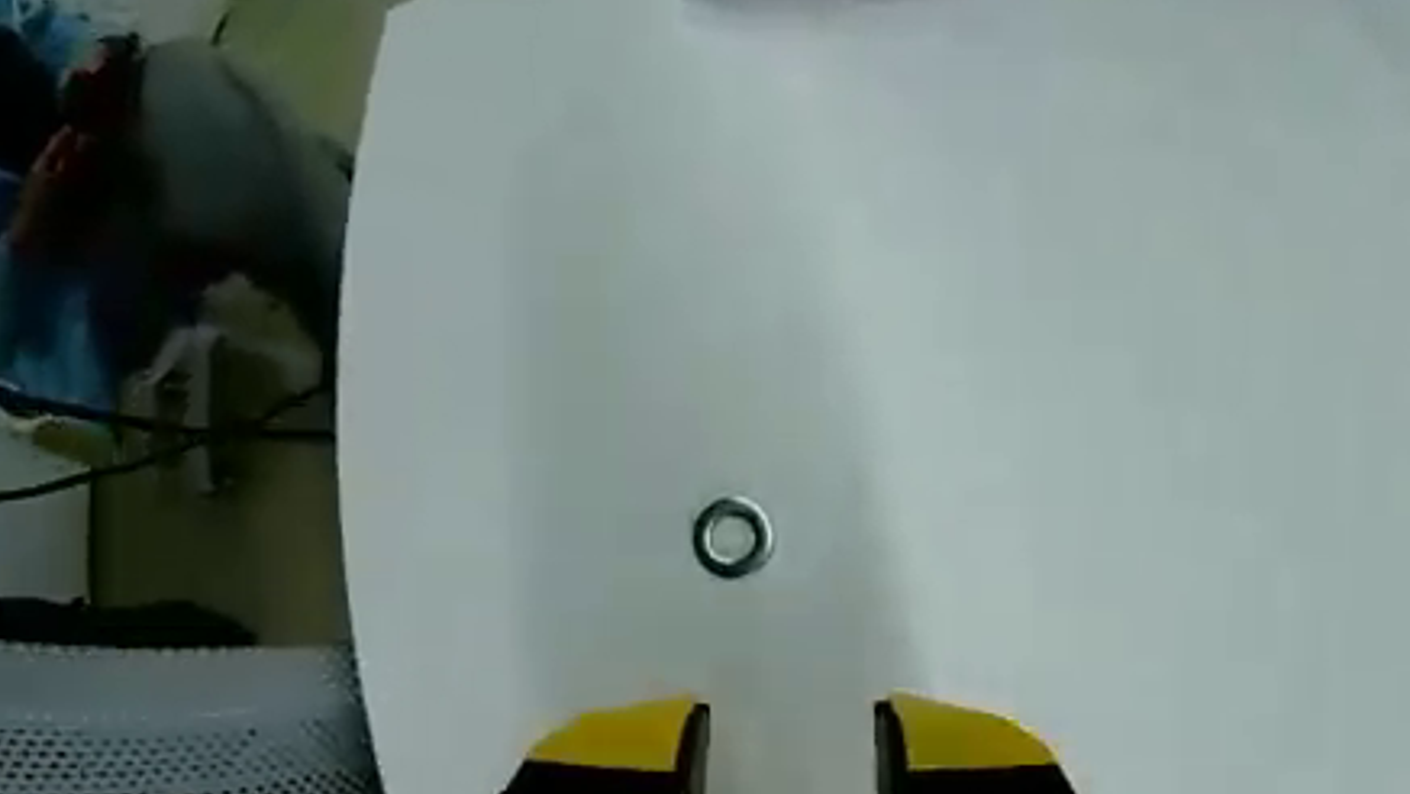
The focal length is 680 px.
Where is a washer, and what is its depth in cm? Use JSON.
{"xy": [730, 537], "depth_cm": 16.6}
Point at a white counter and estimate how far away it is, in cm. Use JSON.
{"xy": [1227, 275], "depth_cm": 17.4}
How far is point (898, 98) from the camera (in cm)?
20.1
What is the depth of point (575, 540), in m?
0.17
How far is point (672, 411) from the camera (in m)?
0.18
